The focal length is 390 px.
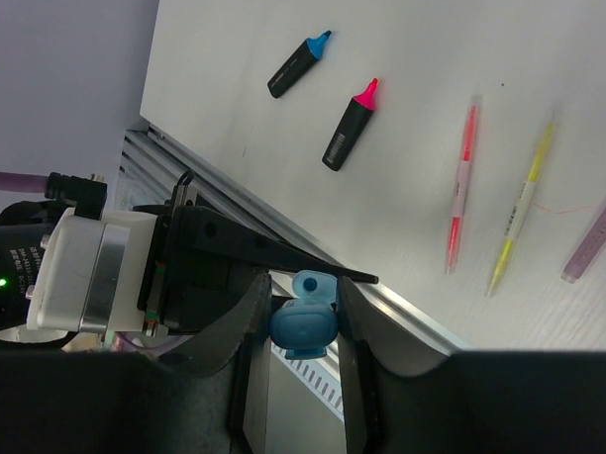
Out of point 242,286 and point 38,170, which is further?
point 38,170

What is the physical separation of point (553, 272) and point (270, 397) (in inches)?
14.88

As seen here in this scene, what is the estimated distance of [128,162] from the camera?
71.5 centimetres

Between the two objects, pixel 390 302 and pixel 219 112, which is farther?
pixel 219 112

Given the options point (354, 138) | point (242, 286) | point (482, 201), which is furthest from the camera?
point (354, 138)

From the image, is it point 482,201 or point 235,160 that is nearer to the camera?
point 482,201

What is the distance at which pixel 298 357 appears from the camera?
12.7 centimetres

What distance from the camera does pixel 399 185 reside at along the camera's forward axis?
37.2 centimetres

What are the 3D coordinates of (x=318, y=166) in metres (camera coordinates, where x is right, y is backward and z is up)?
(0.017, -0.434, 0.067)

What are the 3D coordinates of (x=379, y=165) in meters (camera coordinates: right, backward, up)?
(0.076, -0.384, 0.061)

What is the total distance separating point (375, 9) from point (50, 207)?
1.081 ft

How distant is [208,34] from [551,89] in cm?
43.8

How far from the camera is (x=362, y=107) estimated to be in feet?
1.232

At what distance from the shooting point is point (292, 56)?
0.427m

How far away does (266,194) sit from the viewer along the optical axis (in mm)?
490

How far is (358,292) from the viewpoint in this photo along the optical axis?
0.121 m

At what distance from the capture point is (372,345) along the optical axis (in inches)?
3.13

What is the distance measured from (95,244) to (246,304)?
73 mm

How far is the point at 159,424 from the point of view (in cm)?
4.1

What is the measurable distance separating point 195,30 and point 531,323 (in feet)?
1.819

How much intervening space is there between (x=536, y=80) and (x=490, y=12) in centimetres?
6.9

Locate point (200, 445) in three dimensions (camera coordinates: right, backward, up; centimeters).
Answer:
(-1.5, -5.5, -3.1)

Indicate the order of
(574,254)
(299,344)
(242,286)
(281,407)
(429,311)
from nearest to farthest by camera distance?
1. (299,344)
2. (242,286)
3. (574,254)
4. (429,311)
5. (281,407)
